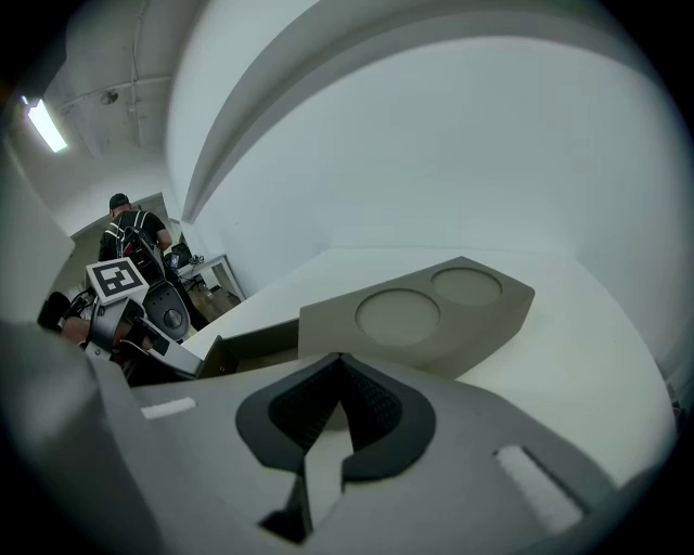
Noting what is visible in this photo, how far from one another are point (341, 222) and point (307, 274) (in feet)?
0.786

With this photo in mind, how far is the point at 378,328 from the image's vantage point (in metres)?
0.139

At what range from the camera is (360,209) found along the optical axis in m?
0.511

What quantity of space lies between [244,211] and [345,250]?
2.743ft

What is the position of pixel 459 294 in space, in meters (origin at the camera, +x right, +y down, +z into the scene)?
(0.121, 0.023, 0.149)

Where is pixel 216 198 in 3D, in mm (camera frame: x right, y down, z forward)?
(-1147, -667, 1197)

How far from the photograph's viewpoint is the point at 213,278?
2789 mm

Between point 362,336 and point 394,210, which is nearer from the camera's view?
point 362,336

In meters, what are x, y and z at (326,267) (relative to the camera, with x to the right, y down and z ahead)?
(-0.047, -0.015, 0.479)

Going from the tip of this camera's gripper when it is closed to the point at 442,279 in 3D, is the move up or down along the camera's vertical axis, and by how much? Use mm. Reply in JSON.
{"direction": "up", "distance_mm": 45}

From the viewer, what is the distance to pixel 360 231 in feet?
1.803

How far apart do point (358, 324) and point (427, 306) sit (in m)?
0.071

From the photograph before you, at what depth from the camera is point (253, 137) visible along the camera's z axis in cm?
61.8

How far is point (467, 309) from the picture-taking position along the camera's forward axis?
12.8 centimetres

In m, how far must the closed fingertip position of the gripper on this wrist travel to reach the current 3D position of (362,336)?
0.042

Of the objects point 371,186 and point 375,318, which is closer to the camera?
point 375,318

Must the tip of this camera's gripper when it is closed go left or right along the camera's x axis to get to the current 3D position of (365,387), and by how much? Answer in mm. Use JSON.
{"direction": "right", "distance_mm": 19}

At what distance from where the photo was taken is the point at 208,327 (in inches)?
12.46

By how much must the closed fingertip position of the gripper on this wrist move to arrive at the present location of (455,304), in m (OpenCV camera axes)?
(0.116, -0.022, 0.032)

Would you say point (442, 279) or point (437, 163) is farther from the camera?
point (437, 163)

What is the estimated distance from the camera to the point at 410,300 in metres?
0.161

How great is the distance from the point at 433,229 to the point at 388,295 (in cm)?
34.0

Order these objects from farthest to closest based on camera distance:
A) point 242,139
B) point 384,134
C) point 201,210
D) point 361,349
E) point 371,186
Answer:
1. point 201,210
2. point 242,139
3. point 371,186
4. point 384,134
5. point 361,349

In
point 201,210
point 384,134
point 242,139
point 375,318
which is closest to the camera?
point 375,318

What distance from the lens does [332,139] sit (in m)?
0.441

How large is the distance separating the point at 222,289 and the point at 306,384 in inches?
136.23

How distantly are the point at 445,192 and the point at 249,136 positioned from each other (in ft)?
3.050
